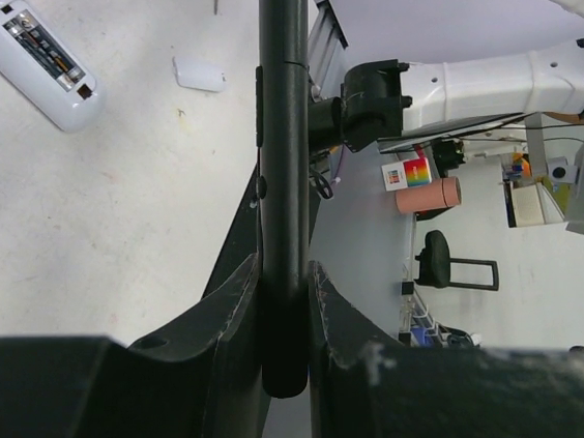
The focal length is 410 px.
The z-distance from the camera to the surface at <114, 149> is 30.0cm.
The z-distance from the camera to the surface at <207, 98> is 39.9cm.
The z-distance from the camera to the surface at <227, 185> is 40.7cm.
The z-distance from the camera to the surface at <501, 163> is 270.9cm.
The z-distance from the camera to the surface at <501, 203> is 255.5cm.
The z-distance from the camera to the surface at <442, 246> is 215.9cm.
